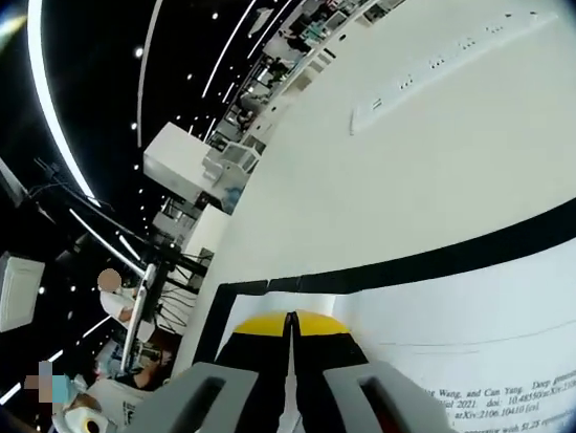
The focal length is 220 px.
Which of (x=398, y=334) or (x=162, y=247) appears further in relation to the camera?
(x=162, y=247)

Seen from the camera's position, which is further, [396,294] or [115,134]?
[115,134]

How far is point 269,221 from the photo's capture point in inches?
11.64

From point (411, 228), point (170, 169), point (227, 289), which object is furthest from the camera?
point (170, 169)

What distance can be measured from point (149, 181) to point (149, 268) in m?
4.85

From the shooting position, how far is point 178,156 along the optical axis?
155.92 inches

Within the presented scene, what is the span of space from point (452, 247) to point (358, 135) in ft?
0.53

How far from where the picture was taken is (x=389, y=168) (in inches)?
5.58

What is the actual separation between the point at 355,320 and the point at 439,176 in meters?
0.09

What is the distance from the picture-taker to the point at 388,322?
7.2 cm

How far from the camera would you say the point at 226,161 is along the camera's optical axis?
131.68 inches

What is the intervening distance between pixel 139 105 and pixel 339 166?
399.8 cm

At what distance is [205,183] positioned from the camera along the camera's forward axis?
403.0 centimetres

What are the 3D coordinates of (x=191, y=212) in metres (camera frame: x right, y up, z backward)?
(-2.076, 0.090, -4.421)

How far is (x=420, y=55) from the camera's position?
166mm

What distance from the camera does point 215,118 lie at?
4.90 meters

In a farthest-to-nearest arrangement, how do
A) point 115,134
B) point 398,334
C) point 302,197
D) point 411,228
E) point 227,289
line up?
point 115,134 → point 227,289 → point 302,197 → point 411,228 → point 398,334

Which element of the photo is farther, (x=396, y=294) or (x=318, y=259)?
(x=318, y=259)

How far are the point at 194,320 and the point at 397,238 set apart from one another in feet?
1.42

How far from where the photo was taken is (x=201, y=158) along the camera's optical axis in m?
4.15

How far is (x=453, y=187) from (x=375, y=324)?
0.08 metres

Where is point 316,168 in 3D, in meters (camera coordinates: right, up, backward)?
(0.034, 0.057, -0.254)

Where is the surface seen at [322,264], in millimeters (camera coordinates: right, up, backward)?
(24, -34, -154)
